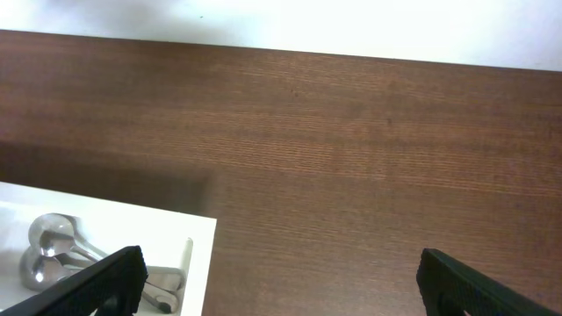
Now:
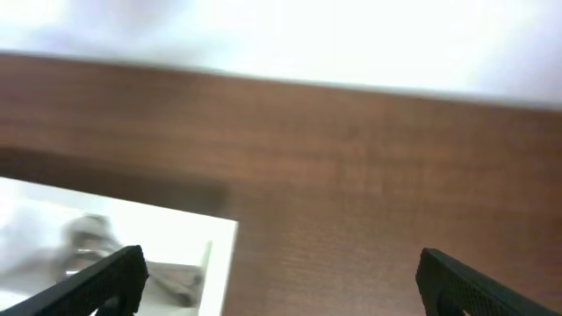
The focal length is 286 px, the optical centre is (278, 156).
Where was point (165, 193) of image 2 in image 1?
[141, 186]
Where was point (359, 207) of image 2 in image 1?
[360, 197]
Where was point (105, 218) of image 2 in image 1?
[76, 216]
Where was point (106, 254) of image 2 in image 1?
[80, 255]
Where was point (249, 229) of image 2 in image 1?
[235, 225]
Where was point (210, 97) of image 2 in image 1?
[188, 75]
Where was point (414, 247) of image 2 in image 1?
[421, 242]
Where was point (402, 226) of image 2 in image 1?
[410, 217]
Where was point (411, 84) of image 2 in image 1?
[420, 53]
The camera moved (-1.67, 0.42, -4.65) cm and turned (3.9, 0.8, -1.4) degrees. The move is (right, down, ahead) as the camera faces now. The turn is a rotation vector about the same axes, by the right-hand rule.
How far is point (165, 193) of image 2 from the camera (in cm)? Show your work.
Match in image 1: (141, 186)
Lens distortion: small
Corrected for the turn = (141, 186) rotated by (-3.9, -0.8, 1.4) degrees = (134, 203)
Parallax in x = 134 - 165 = -31 px
Pixels from centre = 134 - 278 = -144 px
Depth = (focal length * move right - pixels from centre * move ahead) / parallax = (286 * (-1.67) - (-144) * (-4.65)) / (-31) = (-477.62 - 669.6) / (-31) = -1147.22 / (-31) = 37.0 cm
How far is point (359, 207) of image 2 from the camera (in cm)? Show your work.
Match in image 1: (360, 197)
Lens distortion: small
Corrected for the turn = (360, 197) rotated by (-3.9, -0.8, 1.4) degrees = (355, 219)
Parallax in y = 219 - 207 = 12 px
Pixels from centre = 219 - 156 = 63 px
Depth = (focal length * move down - pixels from centre * move ahead) / parallax = (286 * 0.42 - 63 * (-4.65)) / 12 = (120.12 - (-292.95)) / 12 = 413.07 / 12 = 34.4 cm
